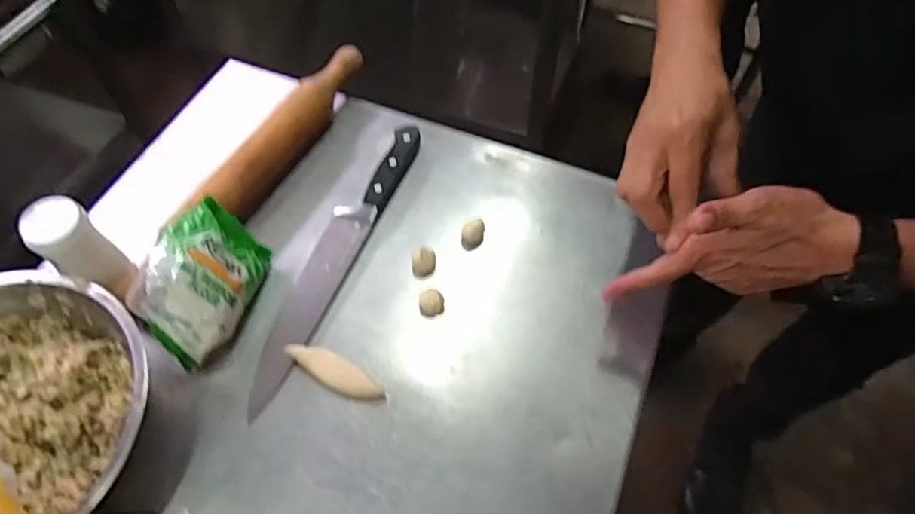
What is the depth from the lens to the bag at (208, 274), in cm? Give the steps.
Edges: (247, 230), (150, 332)
Real span parallel to the image plane ≈ 12.9 cm
Span in pixels = √((247 − 150)² + (332 − 230)²) = 141 px
Focal length ≈ 600 px
Distance = focal length × real span / span in pixels = 600 × 12.9 / 141 = 54.9 cm
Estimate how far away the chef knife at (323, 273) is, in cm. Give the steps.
Edges: (415, 125), (248, 415)
Real span parallel to the image plane ≈ 34.1 cm
Span in pixels = √((415 − 248)² + (415 − 125)²) = 335 px
Distance = focal length × real span / span in pixels = 600 × 34.1 / 335 = 61.1 cm
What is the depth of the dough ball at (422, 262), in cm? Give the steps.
Edges: (423, 246), (423, 277)
Real span parallel to the image plane ≈ 3.2 cm
Span in pixels = 277 − 246 = 31 px
Distance = focal length × real span / span in pixels = 600 × 3.2 / 31 = 61.9 cm
